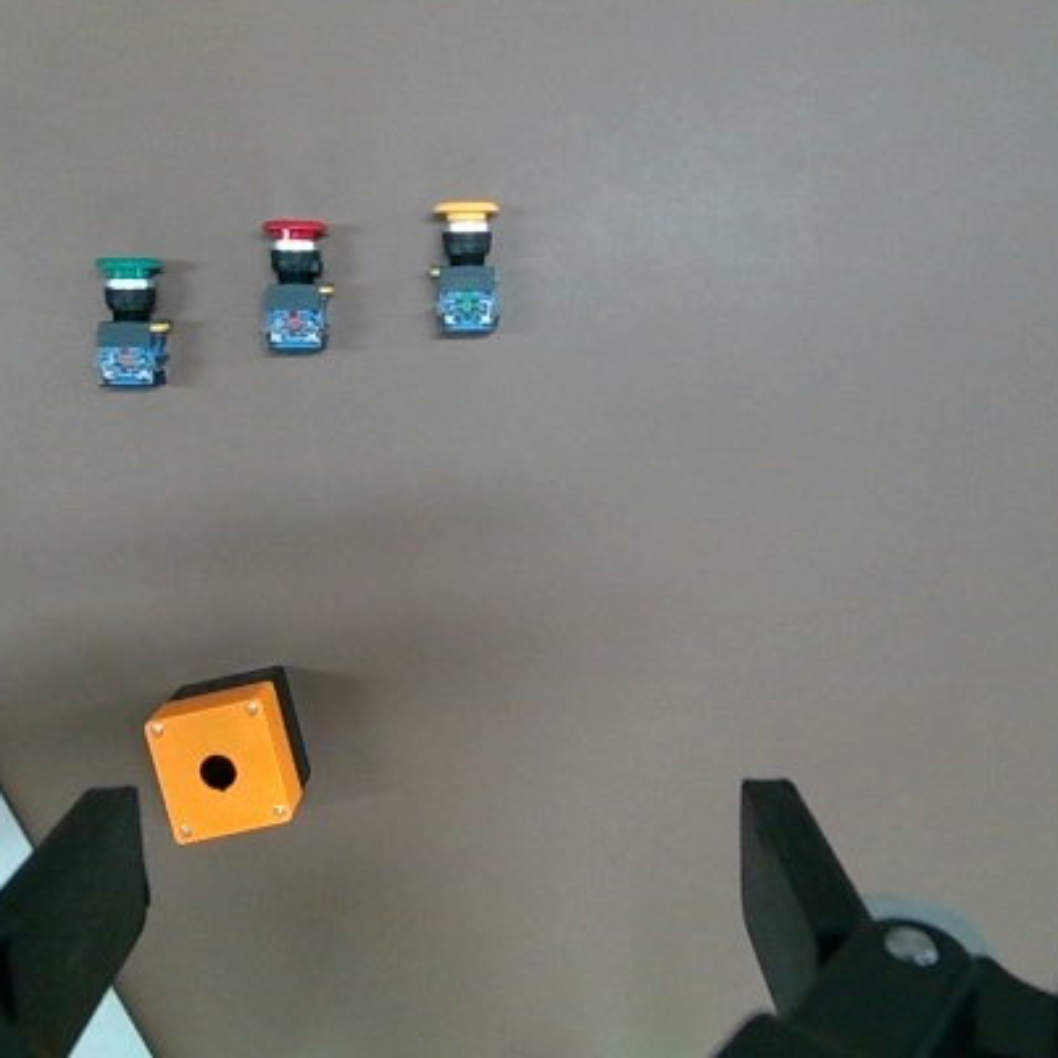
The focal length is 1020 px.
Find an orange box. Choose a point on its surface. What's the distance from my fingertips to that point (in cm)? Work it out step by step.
Where the fingertips would meet: pixel (441, 801), depth ≈ 16.4 cm
Orange box: pixel (225, 740), depth ≈ 59.8 cm
Forward = object depth - fingertip depth = 59.8 - 16.4 = 43.4 cm
Right of the fingertips ≈ -15.6 cm
Down from the fingertips ≈ 12.3 cm
Total distance = sqrt(forward^2 + right^2 + down^2) = sqrt(43.4^2 + (-15.6)^2 + 12.3^2) = 47.7 cm
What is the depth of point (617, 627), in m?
0.66
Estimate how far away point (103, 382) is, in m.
0.62
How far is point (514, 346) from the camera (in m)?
0.64
